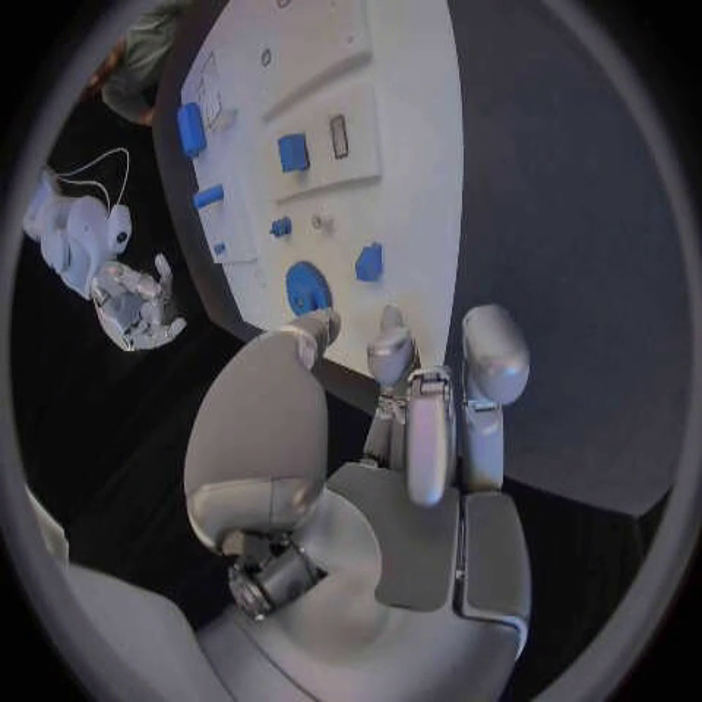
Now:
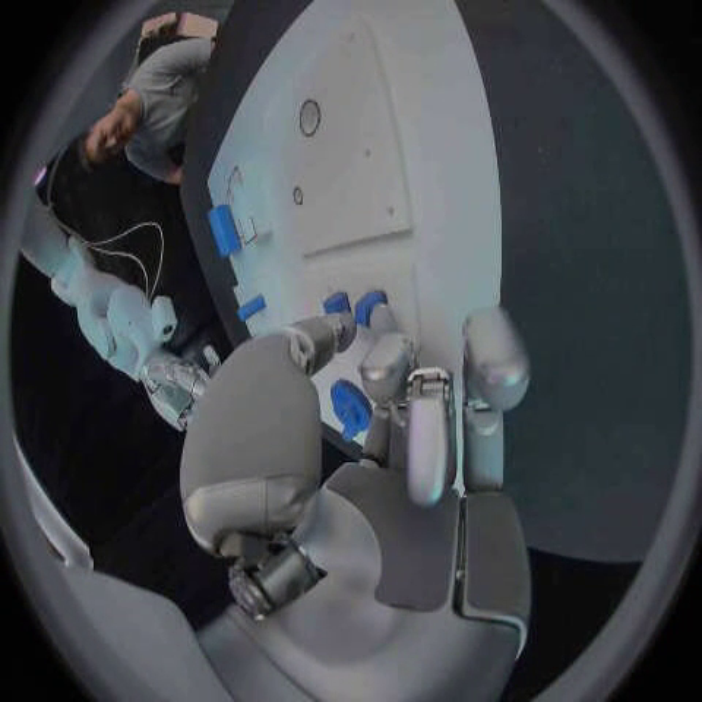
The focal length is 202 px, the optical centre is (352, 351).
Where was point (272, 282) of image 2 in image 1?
[233, 167]
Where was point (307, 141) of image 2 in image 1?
[281, 11]
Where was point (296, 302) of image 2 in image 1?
[254, 176]
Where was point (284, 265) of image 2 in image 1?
[246, 140]
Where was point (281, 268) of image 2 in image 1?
[242, 144]
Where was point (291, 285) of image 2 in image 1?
[251, 159]
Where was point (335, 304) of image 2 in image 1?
[291, 141]
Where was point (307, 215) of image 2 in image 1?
[273, 72]
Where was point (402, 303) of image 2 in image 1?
[362, 127]
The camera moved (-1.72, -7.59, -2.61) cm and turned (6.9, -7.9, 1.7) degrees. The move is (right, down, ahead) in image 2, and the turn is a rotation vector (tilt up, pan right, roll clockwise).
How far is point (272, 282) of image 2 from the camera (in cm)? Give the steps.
Match in image 1: (233, 167)
Lens distortion: too large to triangulate
Depth ≈ 23.5 cm
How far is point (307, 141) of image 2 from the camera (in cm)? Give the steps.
Match in image 1: (281, 11)
Lens distortion: too large to triangulate
Depth ≈ 11.4 cm
